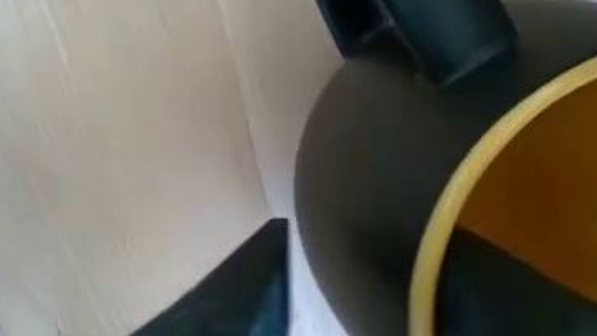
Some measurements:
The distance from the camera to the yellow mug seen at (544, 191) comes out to 5.4 inches.
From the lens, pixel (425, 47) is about 3.3 inches away.
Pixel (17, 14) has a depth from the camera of 5.9 inches.
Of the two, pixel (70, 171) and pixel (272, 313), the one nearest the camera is pixel (272, 313).
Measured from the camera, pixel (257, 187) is 7.2 inches away.
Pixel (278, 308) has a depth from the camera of 3.3 inches.
